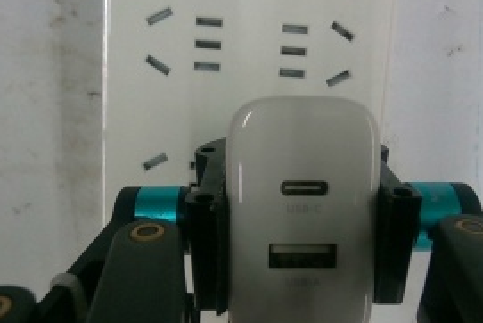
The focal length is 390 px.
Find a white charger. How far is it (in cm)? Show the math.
Pixel: (302, 159)
Opposite edges: (230, 223), (375, 223)
Apparent size = 375 − 230 = 145 px
Actual size ≈ 3.1 cm
Distance from the camera = focal length × actual size / apparent size = 390 × 3.1 / 145 = 8.3 cm
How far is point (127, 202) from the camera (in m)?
0.079
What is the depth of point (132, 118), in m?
0.115
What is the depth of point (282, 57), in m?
0.114
